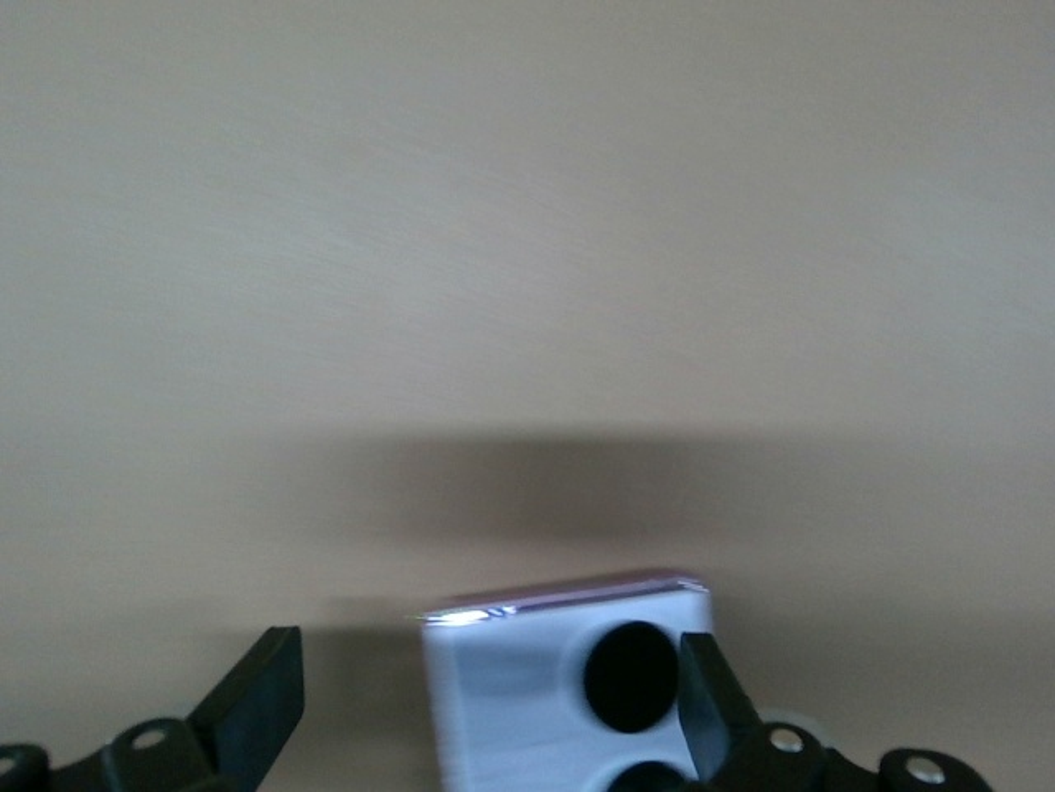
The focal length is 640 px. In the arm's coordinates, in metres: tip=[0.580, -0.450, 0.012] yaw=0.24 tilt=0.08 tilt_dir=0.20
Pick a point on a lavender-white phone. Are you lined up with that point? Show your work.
Lavender-white phone: pixel (553, 683)
Going straight down, the gripper lands at: (492, 643)
Gap right in the picture ≈ 0.016 m
Gap up in the picture ≈ -0.011 m
Picture right, in the arm's axes = (cos(yaw), sin(yaw)) = (cos(0.24), sin(0.24)) = (0.971, 0.238)
Picture up, in the arm's axes = (-sin(yaw), cos(yaw)) = (-0.238, 0.971)
Move = gap right × picture right + gap up × picture up = 0.016 × (0.971, 0.238) + (-0.011) × (-0.238, 0.971) = (0.018, -0.007) m
Goal = tip + move = (0.580, -0.450) + (0.018, -0.007) = (0.598, -0.457) m
Distance to move = √(0.018² + (-0.007)²) = 0.019 m
Lined up (within 0.02 m)? 0.019 < 0.02, so yes
